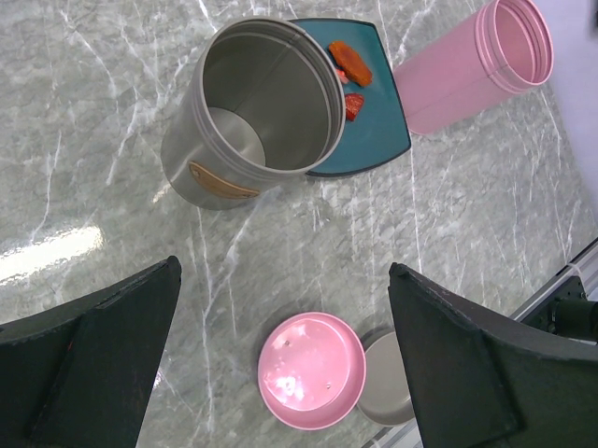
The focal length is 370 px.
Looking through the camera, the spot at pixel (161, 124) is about 13.8 in away.
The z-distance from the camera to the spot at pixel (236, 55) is 10.7 in.
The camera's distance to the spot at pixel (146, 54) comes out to 13.8 in.
